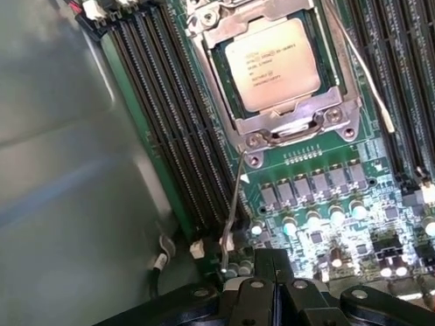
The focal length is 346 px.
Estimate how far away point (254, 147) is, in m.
0.197
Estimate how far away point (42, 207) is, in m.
0.137
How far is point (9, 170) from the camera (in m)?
0.127
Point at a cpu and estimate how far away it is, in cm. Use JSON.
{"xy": [272, 64], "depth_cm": 17.8}
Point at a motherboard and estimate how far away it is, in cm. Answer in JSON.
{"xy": [385, 202], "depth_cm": 19.8}
